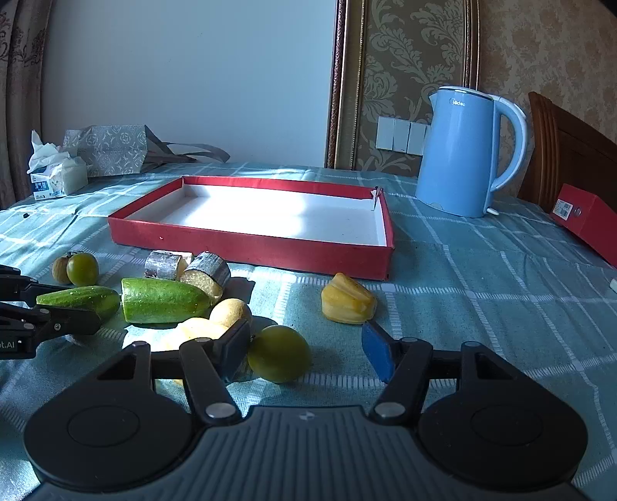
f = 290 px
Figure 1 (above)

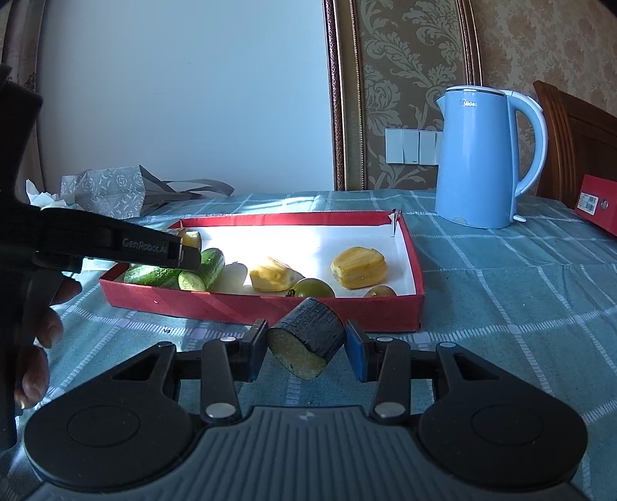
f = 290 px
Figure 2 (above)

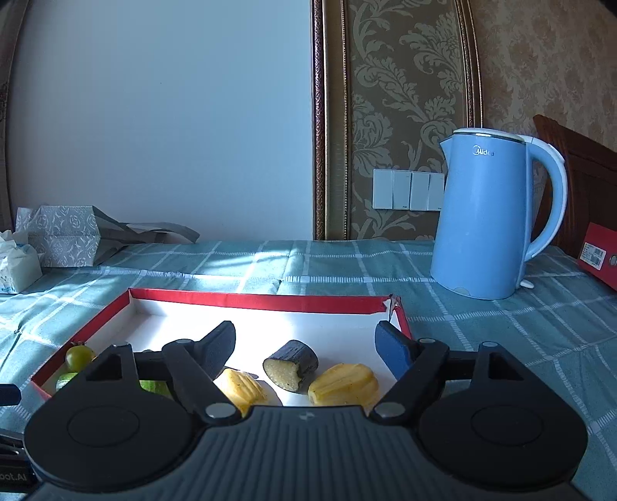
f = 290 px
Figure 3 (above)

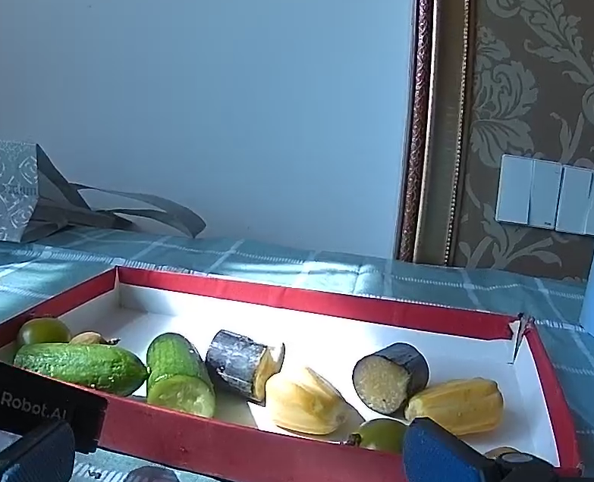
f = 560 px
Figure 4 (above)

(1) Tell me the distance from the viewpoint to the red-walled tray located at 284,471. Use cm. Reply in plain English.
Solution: The camera is 22.5 cm from the red-walled tray located at 284,471.
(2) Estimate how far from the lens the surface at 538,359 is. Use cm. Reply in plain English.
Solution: The camera is 32.8 cm from the surface at 538,359.
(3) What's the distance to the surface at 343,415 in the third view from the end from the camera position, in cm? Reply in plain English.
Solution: Estimated at 5.5 cm.
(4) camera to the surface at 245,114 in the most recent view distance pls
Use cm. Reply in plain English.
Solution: It's about 81.3 cm away.
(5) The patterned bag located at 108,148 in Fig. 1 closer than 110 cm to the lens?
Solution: yes
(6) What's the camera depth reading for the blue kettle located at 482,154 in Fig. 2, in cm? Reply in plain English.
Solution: Around 37.3 cm.
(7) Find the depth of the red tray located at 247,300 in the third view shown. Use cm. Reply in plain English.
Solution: The depth is 30.4 cm.
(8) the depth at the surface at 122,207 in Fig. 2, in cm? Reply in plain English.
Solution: The depth is 54.8 cm.
